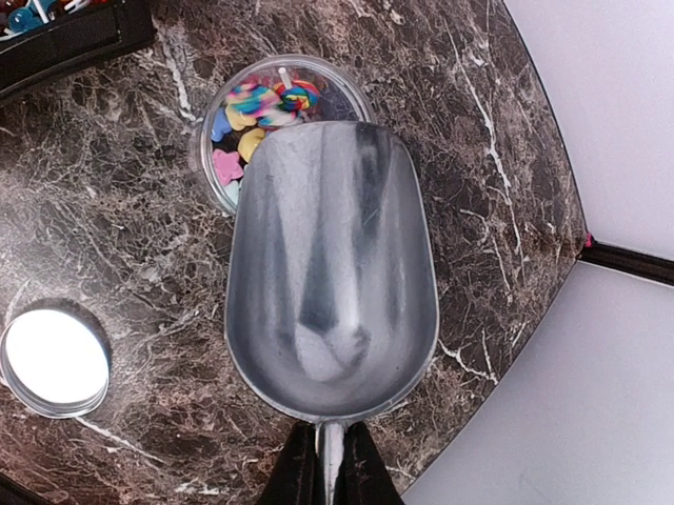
The image puts the point at (195, 249) at a depth of 236 millimeters.
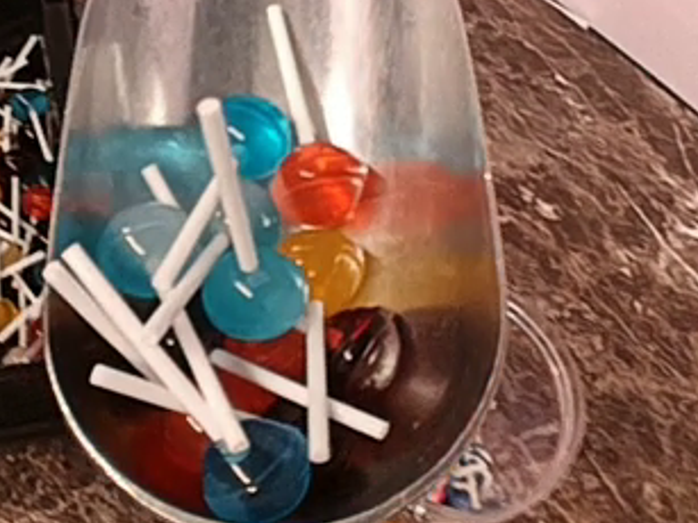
The image puts the point at (73, 342) at a depth of 93 millimeters.
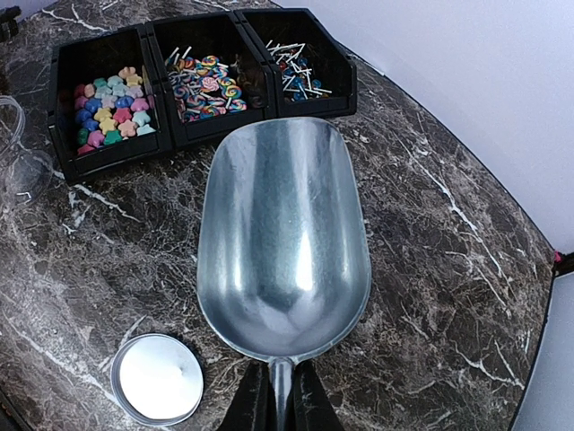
The image puts the point at (444, 327) at a depth of 328 millimeters.
